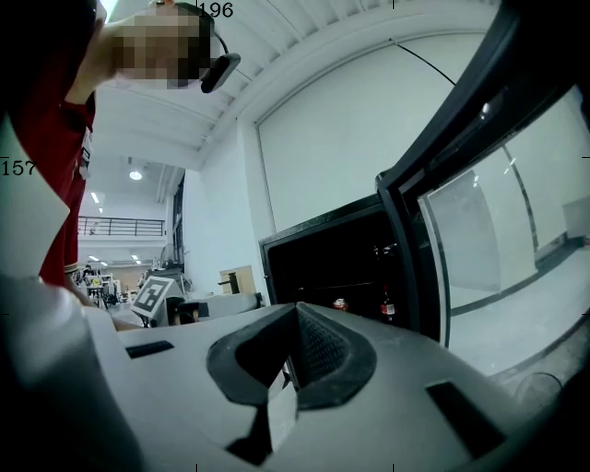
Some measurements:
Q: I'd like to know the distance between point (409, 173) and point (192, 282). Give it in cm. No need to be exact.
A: 299 centimetres.
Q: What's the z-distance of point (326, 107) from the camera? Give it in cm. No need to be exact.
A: 94 centimetres.
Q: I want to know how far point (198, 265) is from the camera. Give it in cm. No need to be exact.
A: 187 centimetres.
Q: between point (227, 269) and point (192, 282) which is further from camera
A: Point (192, 282).
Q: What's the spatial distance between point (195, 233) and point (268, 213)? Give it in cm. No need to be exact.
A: 155 centimetres.
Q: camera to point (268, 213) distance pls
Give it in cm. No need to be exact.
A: 124 centimetres.
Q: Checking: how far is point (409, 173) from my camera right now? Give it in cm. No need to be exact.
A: 12 centimetres.
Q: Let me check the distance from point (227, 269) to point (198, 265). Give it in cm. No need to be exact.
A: 100 centimetres.
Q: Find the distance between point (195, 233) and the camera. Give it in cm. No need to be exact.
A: 196 centimetres.
